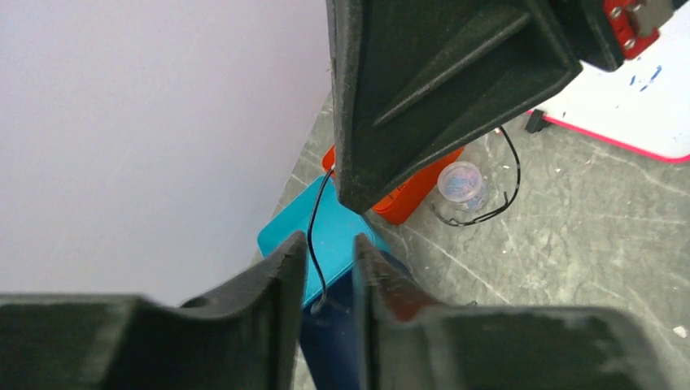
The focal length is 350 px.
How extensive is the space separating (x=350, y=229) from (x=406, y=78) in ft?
1.720

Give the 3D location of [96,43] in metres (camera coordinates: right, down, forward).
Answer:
(-0.332, -0.207, 0.466)

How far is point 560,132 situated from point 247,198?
540 millimetres

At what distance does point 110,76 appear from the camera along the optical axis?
1.586 feet

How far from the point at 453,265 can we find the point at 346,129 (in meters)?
0.437

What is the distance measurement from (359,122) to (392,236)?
1.567 feet

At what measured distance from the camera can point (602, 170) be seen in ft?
1.459

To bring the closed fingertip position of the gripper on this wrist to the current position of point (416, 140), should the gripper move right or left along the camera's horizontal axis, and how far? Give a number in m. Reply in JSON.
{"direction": "right", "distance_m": 0.029}

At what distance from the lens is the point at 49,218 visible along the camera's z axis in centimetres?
45.5

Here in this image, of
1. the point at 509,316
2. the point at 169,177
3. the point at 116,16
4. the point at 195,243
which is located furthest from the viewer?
the point at 195,243

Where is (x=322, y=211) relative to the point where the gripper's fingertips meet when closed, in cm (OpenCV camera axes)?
(-3.4, 1.0, 51.3)

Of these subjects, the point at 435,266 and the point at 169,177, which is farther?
the point at 169,177

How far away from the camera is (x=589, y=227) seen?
16.79 inches

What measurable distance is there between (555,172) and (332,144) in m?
0.411

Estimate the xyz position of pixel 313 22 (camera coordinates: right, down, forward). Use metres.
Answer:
(-0.065, -0.375, 0.748)

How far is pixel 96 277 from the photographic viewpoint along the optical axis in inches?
20.02

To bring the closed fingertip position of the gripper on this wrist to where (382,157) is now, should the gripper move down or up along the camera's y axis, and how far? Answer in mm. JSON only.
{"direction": "up", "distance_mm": 30}

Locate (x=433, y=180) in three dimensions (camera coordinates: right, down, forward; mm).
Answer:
(141, -26, 555)

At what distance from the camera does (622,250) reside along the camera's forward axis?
1.309 ft

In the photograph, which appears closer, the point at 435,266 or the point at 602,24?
the point at 602,24

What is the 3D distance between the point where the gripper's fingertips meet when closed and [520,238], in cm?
39.6

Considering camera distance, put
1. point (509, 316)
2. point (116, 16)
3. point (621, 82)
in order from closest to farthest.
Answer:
point (509, 316), point (621, 82), point (116, 16)

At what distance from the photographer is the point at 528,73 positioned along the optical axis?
0.309 feet

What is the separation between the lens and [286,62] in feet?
2.341

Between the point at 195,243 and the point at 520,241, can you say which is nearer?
the point at 520,241

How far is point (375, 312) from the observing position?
0.068 metres

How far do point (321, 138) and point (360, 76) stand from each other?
67.3 centimetres
